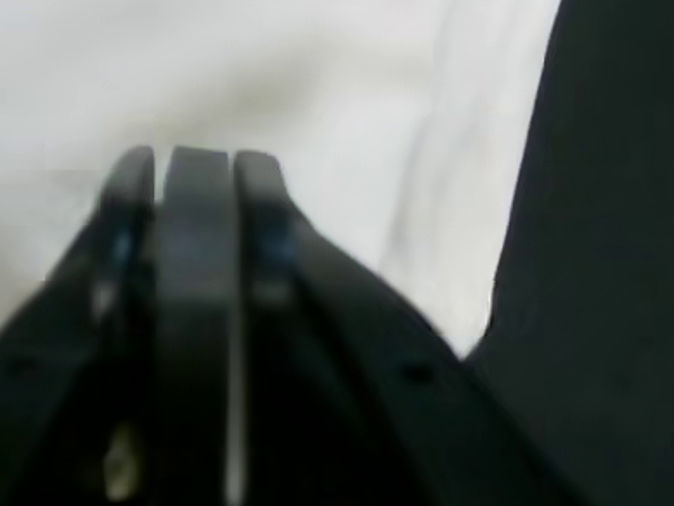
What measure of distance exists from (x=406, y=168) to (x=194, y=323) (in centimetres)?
11.2

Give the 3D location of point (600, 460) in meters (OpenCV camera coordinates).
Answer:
(0.052, 0.042, 0.198)

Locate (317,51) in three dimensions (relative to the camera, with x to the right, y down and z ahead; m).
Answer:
(-0.005, -0.041, 0.198)

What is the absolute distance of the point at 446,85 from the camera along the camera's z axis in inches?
7.73

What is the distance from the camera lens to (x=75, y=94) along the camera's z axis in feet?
0.669

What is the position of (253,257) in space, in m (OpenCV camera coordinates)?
(-0.009, 0.001, 0.099)

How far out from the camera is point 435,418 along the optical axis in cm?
7.6

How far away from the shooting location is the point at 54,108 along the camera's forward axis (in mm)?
204

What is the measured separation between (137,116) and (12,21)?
0.036 m

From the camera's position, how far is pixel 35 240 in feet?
0.675

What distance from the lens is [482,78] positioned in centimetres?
19.6

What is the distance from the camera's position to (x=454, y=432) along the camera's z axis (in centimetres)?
7.5

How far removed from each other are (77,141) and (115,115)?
0.010 metres

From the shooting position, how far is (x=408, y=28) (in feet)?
0.643

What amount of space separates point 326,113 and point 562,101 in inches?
1.82

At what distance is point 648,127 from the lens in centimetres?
19.4
